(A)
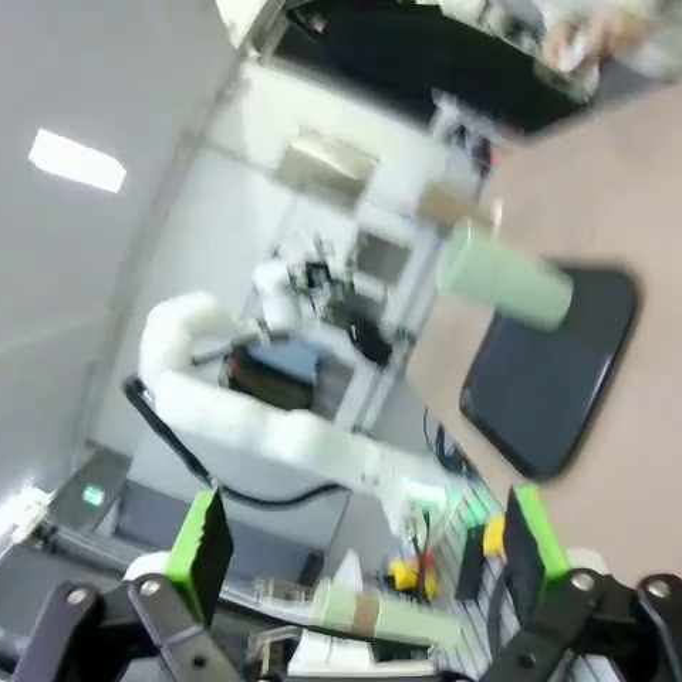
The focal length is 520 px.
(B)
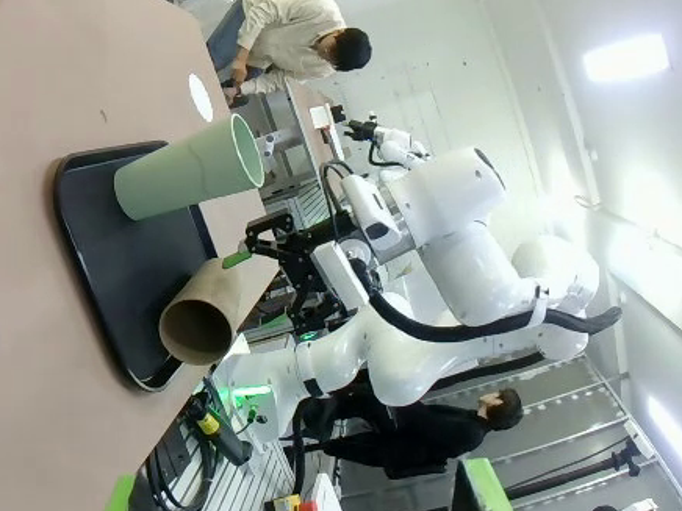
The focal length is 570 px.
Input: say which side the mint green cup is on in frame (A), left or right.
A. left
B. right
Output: B.
